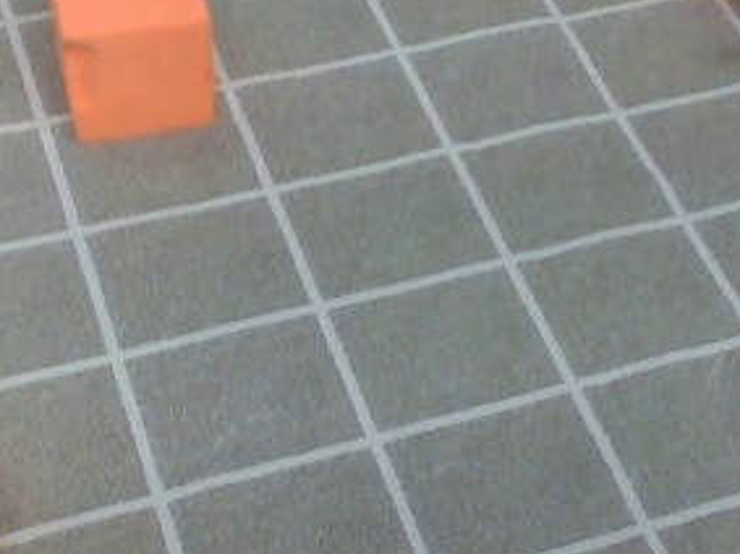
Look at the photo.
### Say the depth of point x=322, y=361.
36.8 centimetres

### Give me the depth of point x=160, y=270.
38.3 centimetres

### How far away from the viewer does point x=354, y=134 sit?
41.6 centimetres

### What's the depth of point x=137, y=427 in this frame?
35.4 centimetres

